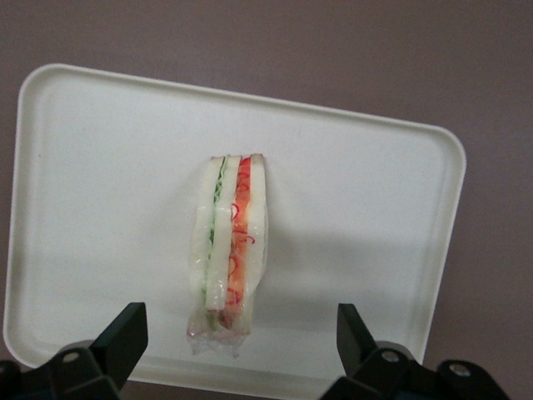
<question>Is it an upward or downward move in the gripper's image to point at the wrapped sandwich?</question>
<answer>up</answer>
<question>Could you work out how far sideways the hand must move to line up with the wrapped sandwich in centimeters?</question>
<answer>left by 1.3</answer>
<question>In which direction and by how much should the end effector translate sideways to align with the tray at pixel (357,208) in centimeters?</question>
<answer>right by 9.2</answer>
<question>Would the hand remain short of the wrapped sandwich following a 10cm forward move along its axis? Return a boolean.</question>
<answer>false</answer>
<question>Up or down, in the image from the gripper's camera, to point the fingers at the tray?</question>
<answer>up</answer>
